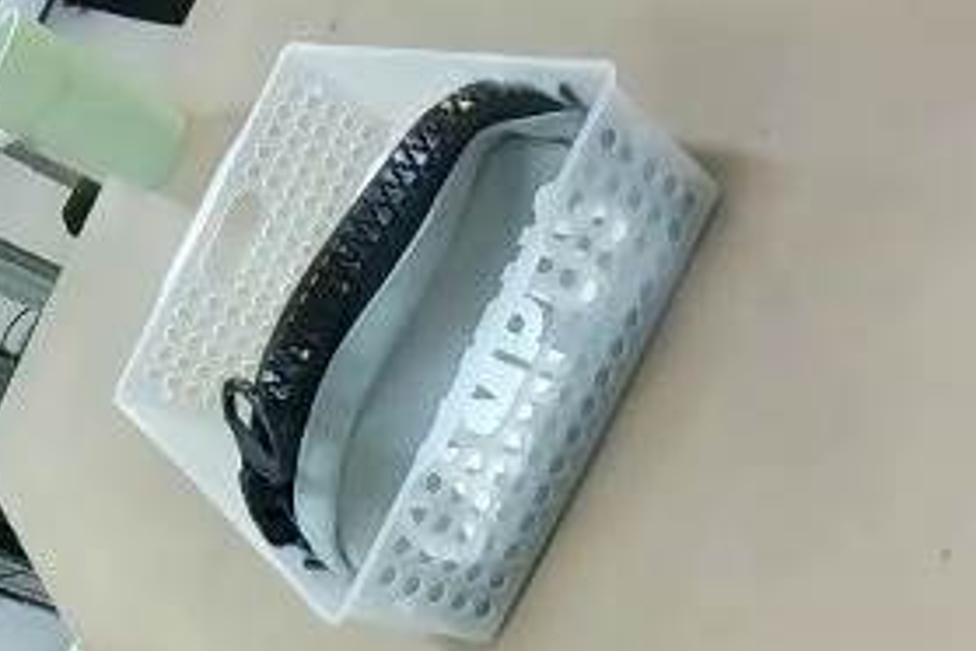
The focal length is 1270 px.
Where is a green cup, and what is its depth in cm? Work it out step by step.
Location: (40, 92)
Opposite edges: (49, 158), (103, 63)
Size in the image = sqrt((103 - 49)^2 + (158 - 63)^2) = 109 px
Actual size: about 8.1 cm
Depth = focal length * actual size / size in the image = 1270 * 8.1 / 109 = 94.4 cm
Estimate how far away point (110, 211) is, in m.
1.037
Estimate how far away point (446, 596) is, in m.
0.450
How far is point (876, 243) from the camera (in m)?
0.383
